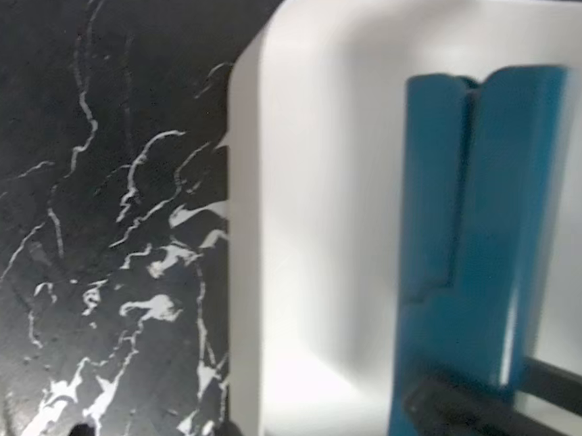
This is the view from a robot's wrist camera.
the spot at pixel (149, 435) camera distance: 17 cm
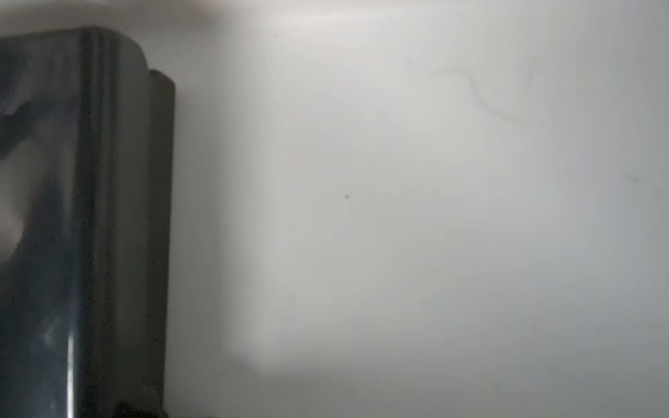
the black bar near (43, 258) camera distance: 7 cm
